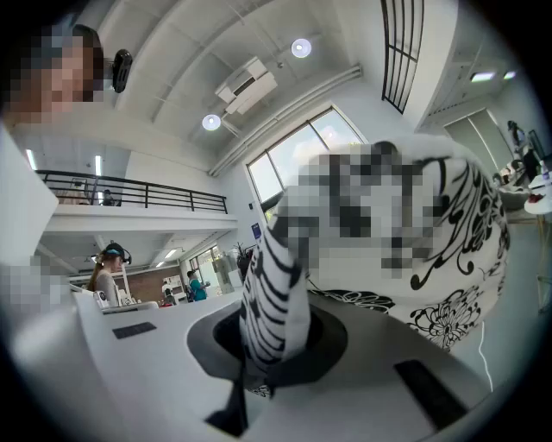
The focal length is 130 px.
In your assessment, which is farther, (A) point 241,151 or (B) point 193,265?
(B) point 193,265

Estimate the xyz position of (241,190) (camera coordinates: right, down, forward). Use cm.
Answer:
(-110.0, -115.8, 431.8)

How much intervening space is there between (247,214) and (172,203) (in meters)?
2.257

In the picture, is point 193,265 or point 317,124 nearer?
point 317,124

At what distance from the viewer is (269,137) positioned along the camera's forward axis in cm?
373.0

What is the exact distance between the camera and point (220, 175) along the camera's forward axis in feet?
16.058

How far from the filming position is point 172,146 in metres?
3.348

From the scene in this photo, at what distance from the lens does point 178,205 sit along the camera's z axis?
3.109 m

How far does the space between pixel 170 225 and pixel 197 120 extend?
3.543 meters

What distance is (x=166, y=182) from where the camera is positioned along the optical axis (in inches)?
117.73

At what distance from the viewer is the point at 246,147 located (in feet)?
12.907

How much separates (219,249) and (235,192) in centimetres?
231.5

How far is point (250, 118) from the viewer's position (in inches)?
156.64

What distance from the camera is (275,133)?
362.3cm

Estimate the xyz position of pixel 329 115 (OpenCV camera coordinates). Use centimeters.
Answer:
(166.9, -329.6, 308.5)

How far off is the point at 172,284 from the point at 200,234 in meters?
4.185

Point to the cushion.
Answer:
[274, 293]

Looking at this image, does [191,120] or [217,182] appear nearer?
[191,120]
